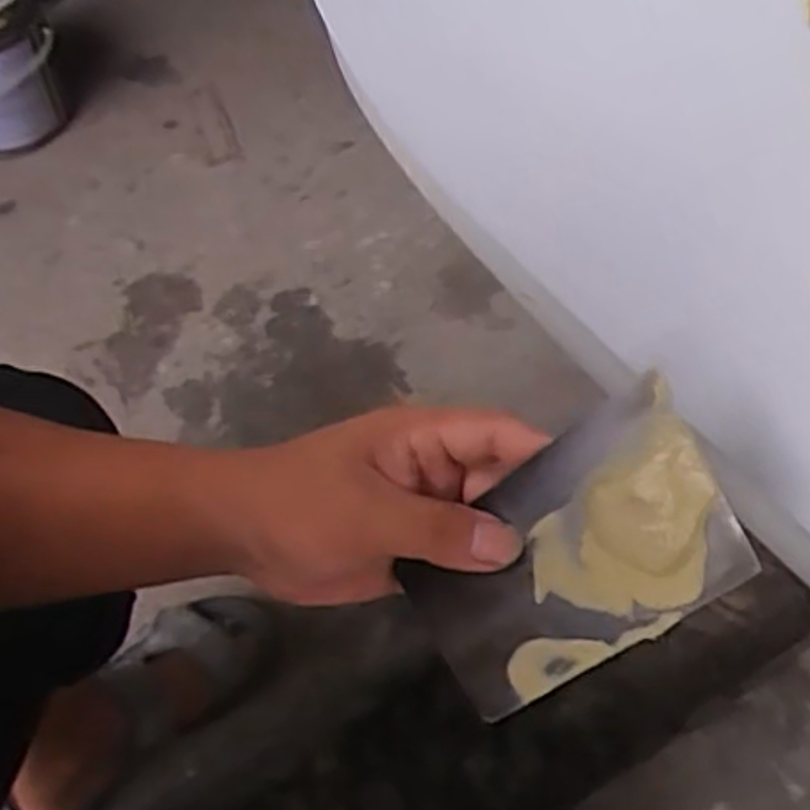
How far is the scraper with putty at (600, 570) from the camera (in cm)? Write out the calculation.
Edges: (433, 644), (715, 468)
Actual size ≈ 11.8 cm
Size in pixels = √((715 - 433)² + (644 - 468)²) = 332 px
Focal length ≈ 1000 px
Depth = focal length × actual size / size in pixels = 1000 × 11.8 / 332 = 35.5 cm
